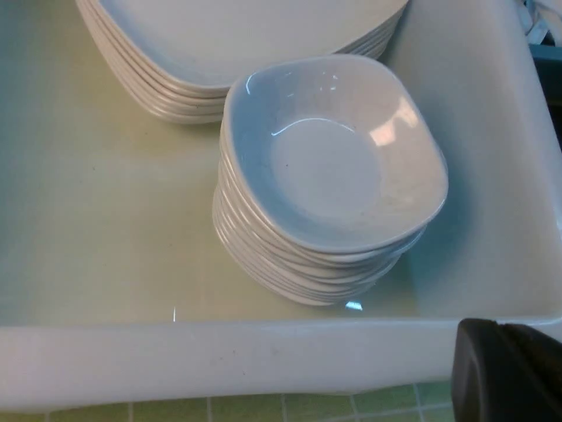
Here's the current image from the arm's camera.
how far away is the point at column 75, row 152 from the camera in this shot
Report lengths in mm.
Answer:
387 mm.
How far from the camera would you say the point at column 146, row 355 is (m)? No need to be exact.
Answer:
0.21 m.
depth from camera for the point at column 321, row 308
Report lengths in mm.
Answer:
359 mm.
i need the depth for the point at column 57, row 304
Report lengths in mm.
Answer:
339 mm.
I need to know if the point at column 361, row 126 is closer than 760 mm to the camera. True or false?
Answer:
True.
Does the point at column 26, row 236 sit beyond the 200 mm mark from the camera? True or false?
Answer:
True.
